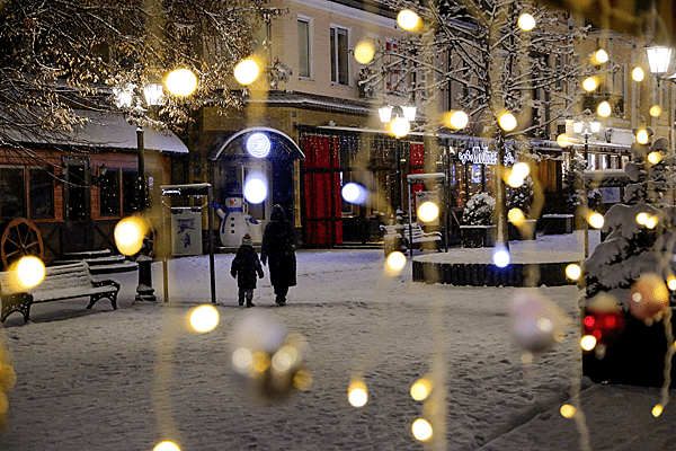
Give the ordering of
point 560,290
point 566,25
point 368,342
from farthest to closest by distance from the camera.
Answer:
point 566,25 → point 560,290 → point 368,342

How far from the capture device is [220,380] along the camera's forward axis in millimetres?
7371

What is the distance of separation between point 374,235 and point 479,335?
1830cm

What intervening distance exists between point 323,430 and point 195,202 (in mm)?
18651

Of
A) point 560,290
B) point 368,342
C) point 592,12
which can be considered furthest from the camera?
point 560,290

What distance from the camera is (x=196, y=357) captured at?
8469 mm

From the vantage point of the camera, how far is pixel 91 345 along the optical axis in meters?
9.46

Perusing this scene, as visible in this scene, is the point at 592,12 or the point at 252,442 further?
the point at 252,442

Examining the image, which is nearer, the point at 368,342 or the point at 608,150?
the point at 368,342

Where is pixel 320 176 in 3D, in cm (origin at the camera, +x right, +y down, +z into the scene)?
(-55, -154, 2592)

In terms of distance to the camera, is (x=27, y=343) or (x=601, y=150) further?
(x=601, y=150)

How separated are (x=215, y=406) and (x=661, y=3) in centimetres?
460

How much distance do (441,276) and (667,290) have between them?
8039mm

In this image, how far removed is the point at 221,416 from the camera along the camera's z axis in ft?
20.1

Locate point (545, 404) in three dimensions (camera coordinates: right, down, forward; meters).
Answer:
(1.56, 1.34, 6.22)

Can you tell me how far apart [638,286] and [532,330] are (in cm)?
302

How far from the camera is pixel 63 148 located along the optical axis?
62.5ft

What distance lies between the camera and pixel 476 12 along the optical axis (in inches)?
622

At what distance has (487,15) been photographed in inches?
653

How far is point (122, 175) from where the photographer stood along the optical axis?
21.7m

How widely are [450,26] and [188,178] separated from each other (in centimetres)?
1037

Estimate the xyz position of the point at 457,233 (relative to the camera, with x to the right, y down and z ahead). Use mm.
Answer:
(3938, 277, 27156)

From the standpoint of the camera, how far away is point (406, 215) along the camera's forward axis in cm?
2838
